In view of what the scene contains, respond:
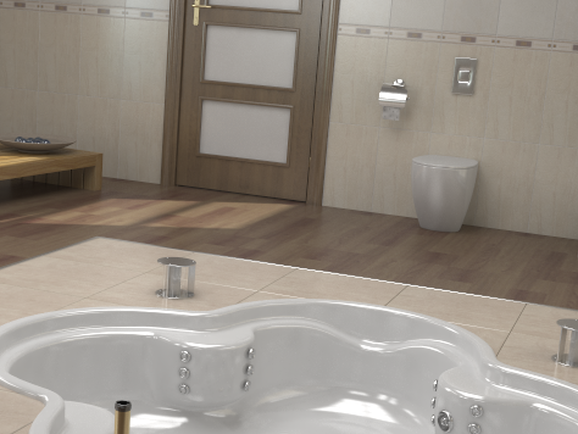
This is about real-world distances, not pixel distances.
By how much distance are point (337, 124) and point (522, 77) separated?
109 centimetres

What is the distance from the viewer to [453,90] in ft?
20.1

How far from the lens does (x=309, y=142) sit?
255 inches

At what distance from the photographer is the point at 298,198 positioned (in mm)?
6558

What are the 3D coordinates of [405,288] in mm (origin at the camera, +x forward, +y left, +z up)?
(4566, -491, -302)

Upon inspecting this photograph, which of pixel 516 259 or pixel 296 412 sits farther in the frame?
pixel 516 259

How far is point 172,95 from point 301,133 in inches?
33.9

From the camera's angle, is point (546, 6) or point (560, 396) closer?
point (560, 396)

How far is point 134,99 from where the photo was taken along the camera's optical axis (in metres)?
6.80

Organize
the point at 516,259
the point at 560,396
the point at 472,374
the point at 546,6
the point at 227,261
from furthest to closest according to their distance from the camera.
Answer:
1. the point at 546,6
2. the point at 516,259
3. the point at 227,261
4. the point at 472,374
5. the point at 560,396

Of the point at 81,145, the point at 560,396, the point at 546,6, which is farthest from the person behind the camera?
the point at 81,145

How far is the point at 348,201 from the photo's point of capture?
644cm

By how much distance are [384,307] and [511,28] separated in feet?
8.10

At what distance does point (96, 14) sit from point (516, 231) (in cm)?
290

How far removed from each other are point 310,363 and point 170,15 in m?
3.18

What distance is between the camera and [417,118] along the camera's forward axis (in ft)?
20.5

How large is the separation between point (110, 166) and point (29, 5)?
3.77 ft

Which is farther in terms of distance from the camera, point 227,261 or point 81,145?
point 81,145

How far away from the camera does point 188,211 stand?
5.95 meters

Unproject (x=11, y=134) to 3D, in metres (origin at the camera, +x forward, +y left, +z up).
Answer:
(6.41, 1.65, 0.49)

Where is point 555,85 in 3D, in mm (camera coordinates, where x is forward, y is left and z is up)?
(5969, -1450, 711)

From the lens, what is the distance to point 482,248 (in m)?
5.58

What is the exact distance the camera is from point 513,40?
6.01m
